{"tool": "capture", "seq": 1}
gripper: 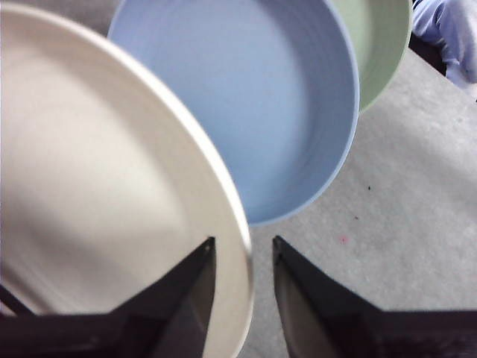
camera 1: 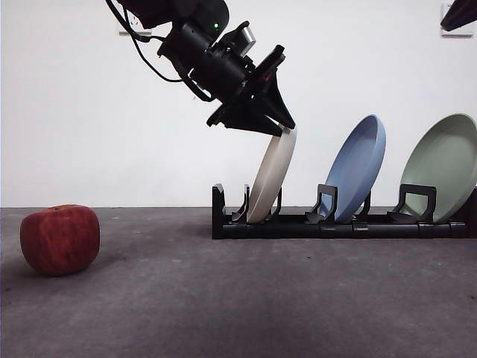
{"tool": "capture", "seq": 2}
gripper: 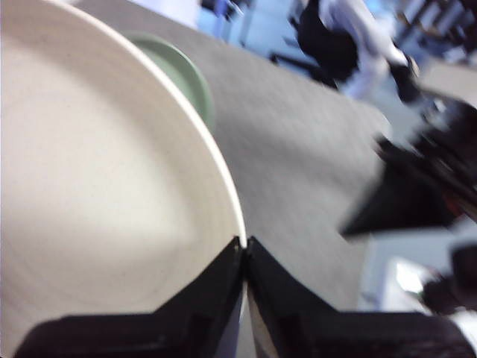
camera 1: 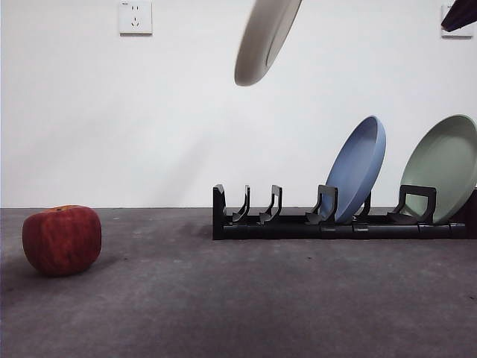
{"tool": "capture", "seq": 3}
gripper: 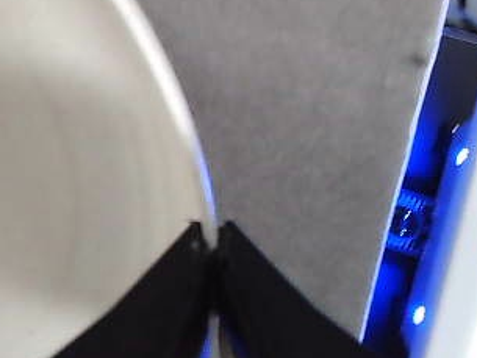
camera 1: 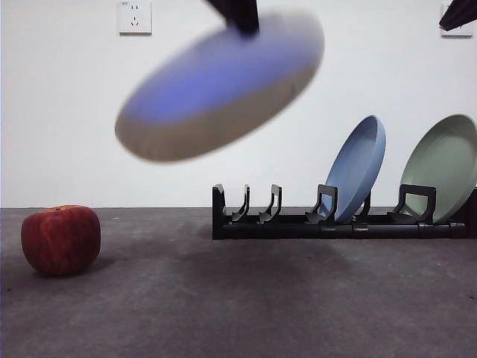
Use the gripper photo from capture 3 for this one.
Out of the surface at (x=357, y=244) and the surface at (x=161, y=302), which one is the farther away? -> the surface at (x=357, y=244)
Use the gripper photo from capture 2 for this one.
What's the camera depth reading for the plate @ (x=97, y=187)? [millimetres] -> 148 mm
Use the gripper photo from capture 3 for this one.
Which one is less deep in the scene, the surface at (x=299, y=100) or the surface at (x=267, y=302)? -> the surface at (x=267, y=302)
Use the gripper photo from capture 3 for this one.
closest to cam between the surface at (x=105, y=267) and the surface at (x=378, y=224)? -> the surface at (x=105, y=267)
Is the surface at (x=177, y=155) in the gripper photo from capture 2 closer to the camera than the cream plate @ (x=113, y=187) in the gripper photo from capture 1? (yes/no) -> yes
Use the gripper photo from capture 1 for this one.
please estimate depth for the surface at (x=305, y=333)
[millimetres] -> 88 mm
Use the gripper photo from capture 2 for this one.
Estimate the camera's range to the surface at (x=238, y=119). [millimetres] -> 676 mm
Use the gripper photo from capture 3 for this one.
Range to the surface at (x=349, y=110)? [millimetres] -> 325 mm
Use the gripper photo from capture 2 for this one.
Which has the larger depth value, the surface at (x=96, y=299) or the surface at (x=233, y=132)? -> the surface at (x=233, y=132)
